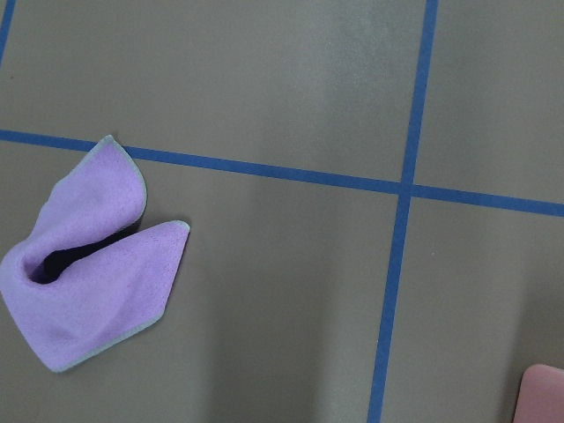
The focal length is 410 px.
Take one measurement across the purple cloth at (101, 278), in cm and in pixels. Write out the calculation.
Real span ≈ 14.1 cm
Endpoints: (42, 207), (144, 328)
Span in the image = √((144 − 42)² + (328 − 207)²) = 158 px
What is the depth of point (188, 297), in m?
0.346
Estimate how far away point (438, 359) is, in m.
0.315
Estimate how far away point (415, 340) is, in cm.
31.9
